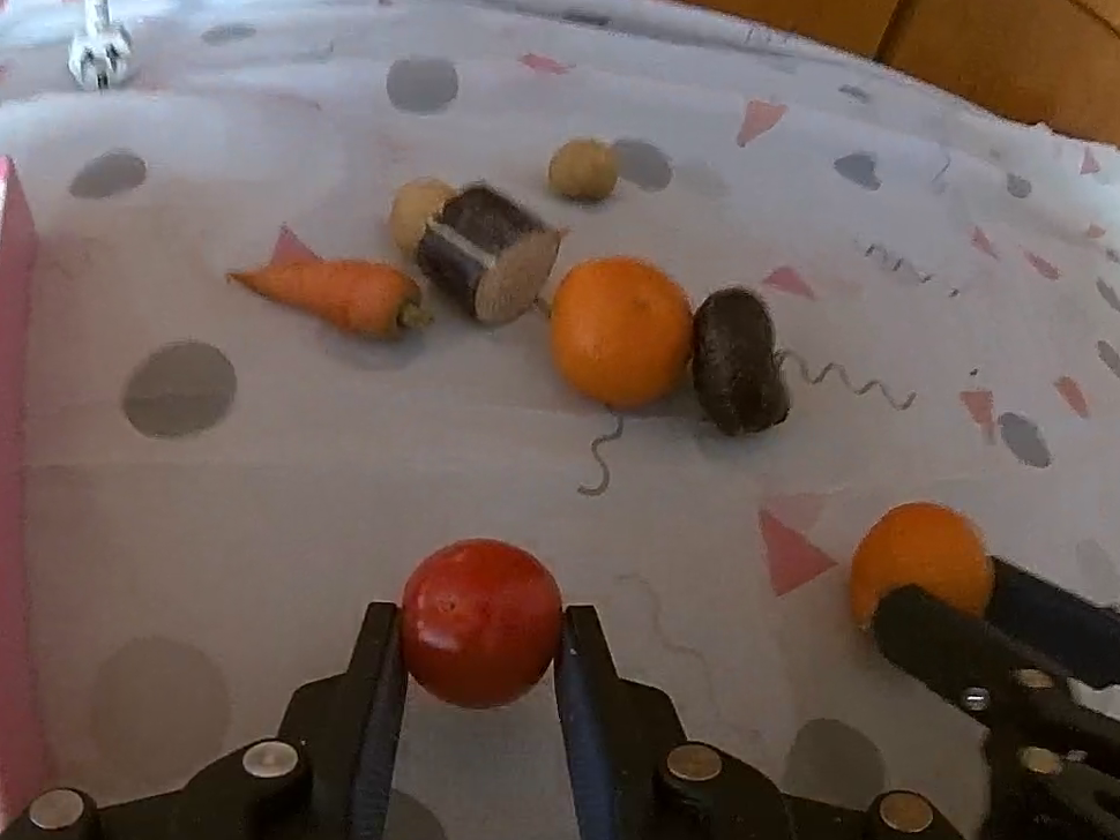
If the robot collected items in top-down order as shown in the photo, which of the red tomato at [478, 621] or the cut dark cylinder at [487, 254] would be collected later?
The red tomato.
Does the red tomato at [478, 621] miss out on being the more distant of it and the carrot at [334, 294] from the lens?
Yes.
Would the carrot at [334, 294] mostly fit inside a crop of the image's right half?
No.
